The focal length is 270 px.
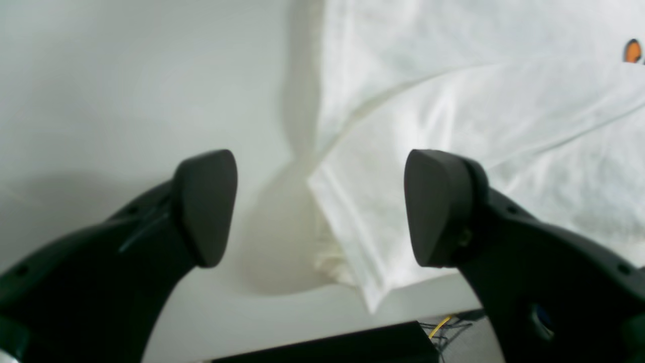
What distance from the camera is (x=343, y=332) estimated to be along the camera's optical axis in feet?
0.678

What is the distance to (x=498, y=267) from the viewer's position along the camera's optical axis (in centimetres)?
6.9

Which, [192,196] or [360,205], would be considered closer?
[192,196]

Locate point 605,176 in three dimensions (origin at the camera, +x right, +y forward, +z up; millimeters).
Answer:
(217, 211, 6)

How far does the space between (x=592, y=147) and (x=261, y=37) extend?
259mm

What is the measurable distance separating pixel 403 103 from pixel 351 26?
2.46 inches

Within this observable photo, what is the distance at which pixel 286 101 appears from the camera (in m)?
0.186

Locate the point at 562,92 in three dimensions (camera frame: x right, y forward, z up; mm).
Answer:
(174, 201, 68)

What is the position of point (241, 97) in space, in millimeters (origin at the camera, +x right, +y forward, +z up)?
(-58, 185, 59)

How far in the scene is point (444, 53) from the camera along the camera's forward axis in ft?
0.626

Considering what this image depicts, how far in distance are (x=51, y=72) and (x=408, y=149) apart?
0.247 meters

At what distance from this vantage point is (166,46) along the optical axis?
0.590 ft

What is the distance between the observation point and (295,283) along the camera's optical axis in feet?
0.654

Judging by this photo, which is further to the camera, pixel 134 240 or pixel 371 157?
pixel 371 157

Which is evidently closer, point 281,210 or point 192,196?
point 192,196

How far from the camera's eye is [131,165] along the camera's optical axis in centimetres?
18.6

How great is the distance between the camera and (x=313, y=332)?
0.671 feet

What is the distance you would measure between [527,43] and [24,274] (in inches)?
10.74

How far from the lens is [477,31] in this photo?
7.53 inches

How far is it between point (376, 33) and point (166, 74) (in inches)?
5.66

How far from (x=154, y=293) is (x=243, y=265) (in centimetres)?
13.1
